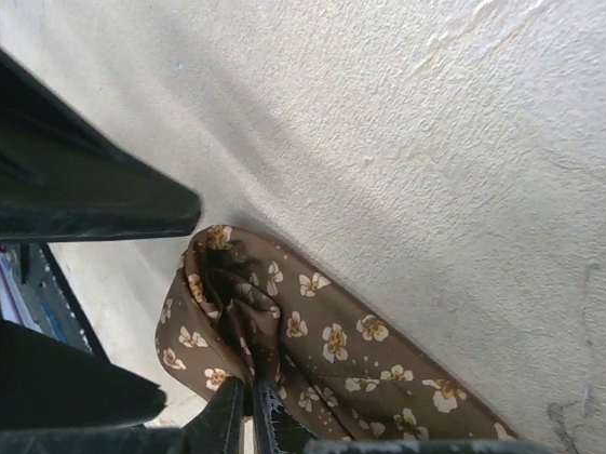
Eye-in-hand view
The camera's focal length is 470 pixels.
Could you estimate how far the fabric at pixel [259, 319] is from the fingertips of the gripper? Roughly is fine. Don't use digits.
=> Two centimetres.
